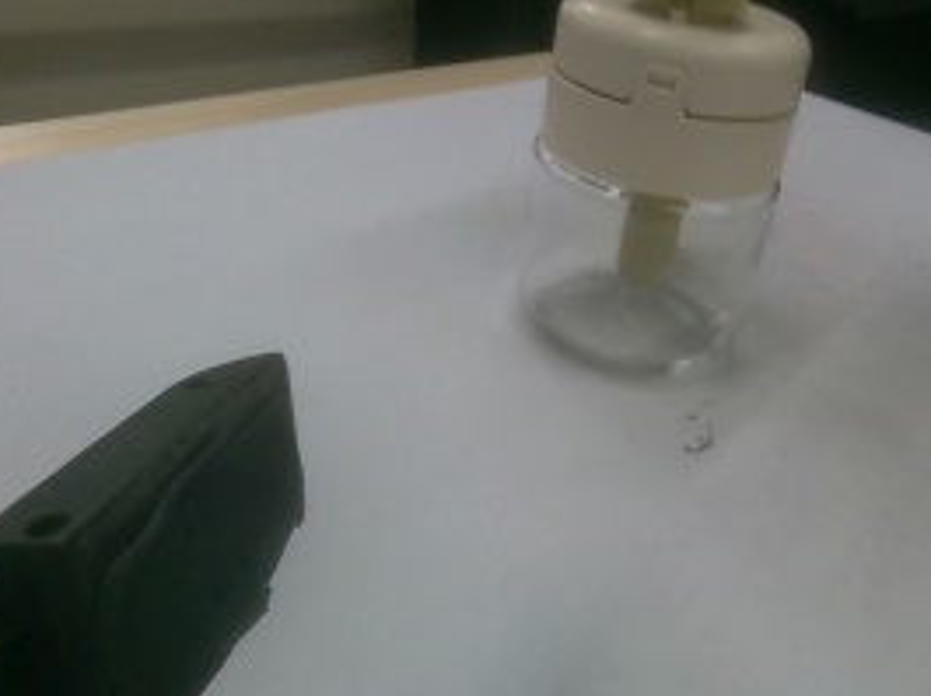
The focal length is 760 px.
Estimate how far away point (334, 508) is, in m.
0.201
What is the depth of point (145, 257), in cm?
28.4
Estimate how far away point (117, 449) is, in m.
0.066
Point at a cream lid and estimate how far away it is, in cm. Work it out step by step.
Pixel: (677, 61)
Edges: (555, 63), (796, 103)
Apparent size = √((796 - 555)² + (103 - 63)²) = 244 px
True size ≈ 7.2 cm
Distance from the camera = focal length · true size / apparent size = 760 · 7.2 / 244 = 22.4 cm
